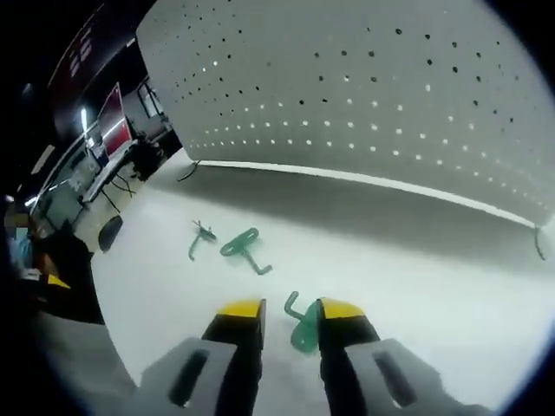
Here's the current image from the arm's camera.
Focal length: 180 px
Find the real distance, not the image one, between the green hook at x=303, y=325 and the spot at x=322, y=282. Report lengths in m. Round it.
0.04 metres

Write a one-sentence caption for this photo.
A gripper with yellow-tipped fingers reaches over a white surface with green hooks lying in front of a perforated board.

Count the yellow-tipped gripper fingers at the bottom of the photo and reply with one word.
Two

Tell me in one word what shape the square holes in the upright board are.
Round

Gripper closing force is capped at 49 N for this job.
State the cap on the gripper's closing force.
49 N

